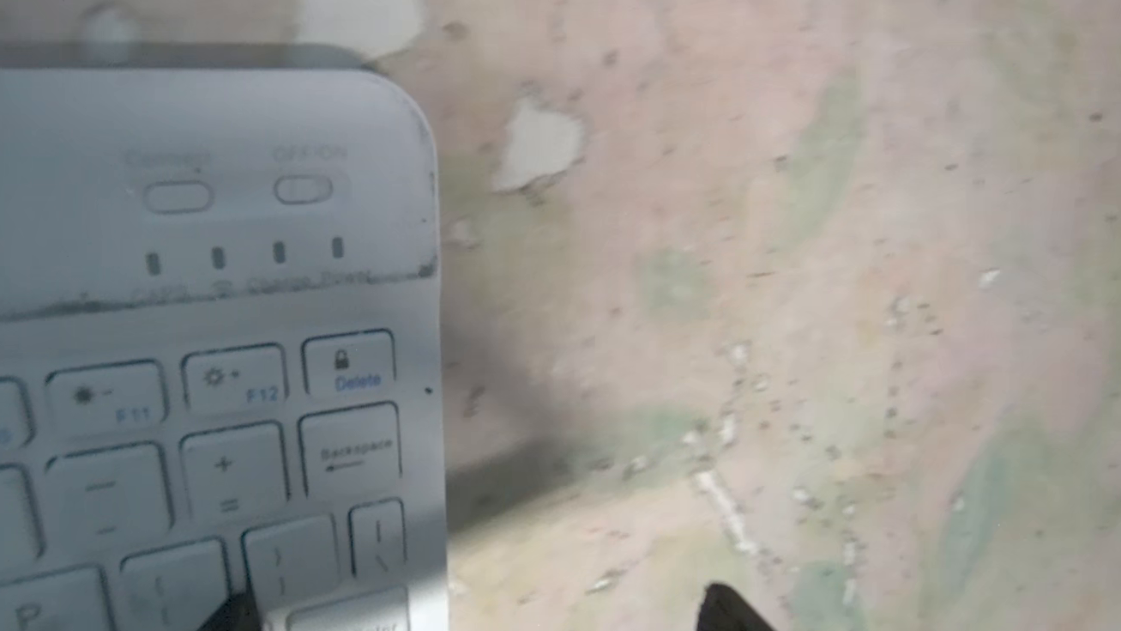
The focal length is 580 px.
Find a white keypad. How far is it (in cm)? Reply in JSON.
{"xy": [232, 462], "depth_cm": 8.3}
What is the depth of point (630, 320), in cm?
10.8
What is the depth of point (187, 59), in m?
0.075
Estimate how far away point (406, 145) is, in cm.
8.4
